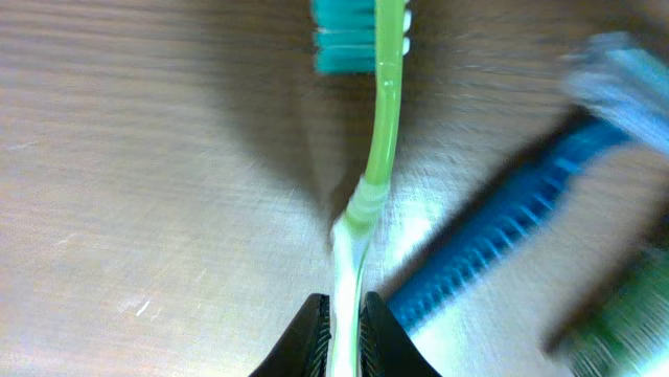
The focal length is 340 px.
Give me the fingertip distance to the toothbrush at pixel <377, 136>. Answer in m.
0.049 m
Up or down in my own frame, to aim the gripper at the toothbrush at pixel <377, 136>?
up
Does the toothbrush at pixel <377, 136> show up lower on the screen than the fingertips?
no
